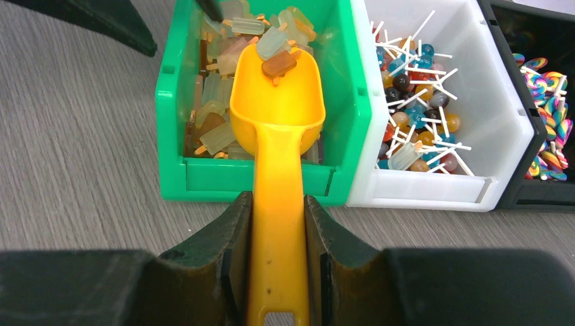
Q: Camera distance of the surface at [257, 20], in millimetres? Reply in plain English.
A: The surface at [257, 20] appears at a camera distance of 231 millimetres.
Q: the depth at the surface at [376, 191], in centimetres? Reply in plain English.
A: The estimated depth of the surface at [376, 191] from the camera is 20.9 centimetres.
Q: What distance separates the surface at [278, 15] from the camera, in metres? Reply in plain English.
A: The surface at [278, 15] sits 0.247 metres from the camera.
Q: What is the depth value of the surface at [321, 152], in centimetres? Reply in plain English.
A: From the lens, the surface at [321, 152] is about 22.9 centimetres away.
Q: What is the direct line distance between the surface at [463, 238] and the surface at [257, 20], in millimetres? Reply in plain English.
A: The distance from the surface at [463, 238] to the surface at [257, 20] is 246 millimetres.
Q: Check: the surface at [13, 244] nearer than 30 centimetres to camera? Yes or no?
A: yes
